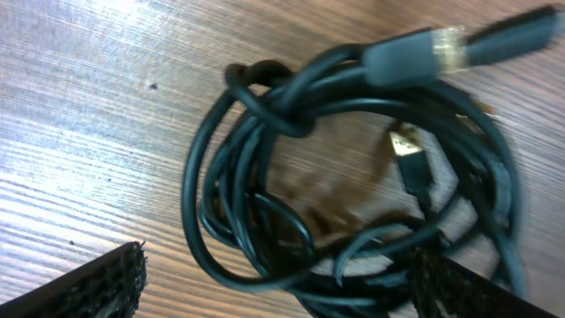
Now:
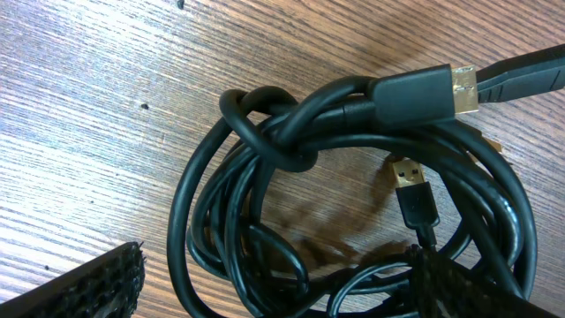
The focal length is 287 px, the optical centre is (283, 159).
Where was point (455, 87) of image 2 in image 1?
[436, 47]
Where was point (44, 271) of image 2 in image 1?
[69, 246]
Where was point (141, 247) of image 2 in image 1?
[156, 222]
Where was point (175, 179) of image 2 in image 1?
[184, 155]
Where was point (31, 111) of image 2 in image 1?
[49, 96]
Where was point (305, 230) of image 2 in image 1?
[310, 201]
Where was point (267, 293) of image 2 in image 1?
[275, 258]
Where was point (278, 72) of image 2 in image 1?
[277, 49]
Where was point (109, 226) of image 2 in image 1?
[125, 202]
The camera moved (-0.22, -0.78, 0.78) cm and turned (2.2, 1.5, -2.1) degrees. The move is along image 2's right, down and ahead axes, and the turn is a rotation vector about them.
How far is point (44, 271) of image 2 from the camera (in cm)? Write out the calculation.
In image 1: (69, 246)
Lens distortion: small
Without the rotation = (69, 246) rotated by (-2.2, -1.5, 2.1) degrees = (51, 252)
Shift in y = 252 - 271 = -19 px
Pixels from centre = 252 - 159 = 93 px
Depth = (focal length × move down - pixels from centre × move ahead) / shift = (287 × (-0.78) - 93 × 0.78) / (-19) = (-223.86 - 72.54) / (-19) = -296.4 / (-19) = 15.6 cm
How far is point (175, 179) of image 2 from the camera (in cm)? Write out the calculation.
In image 1: (184, 155)
Lens distortion: small
Without the rotation = (184, 155) rotated by (-2.2, -1.5, 2.1) degrees = (176, 162)
Shift in y = 162 - 179 = -17 px
Pixels from centre = 162 - 159 = 3 px
Depth = (focal length × move down - pixels from centre × move ahead) / shift = (287 × (-0.78) - 3 × 0.78) / (-17) = (-223.86 - 2.34) / (-17) = -226.2 / (-17) = 13.3 cm
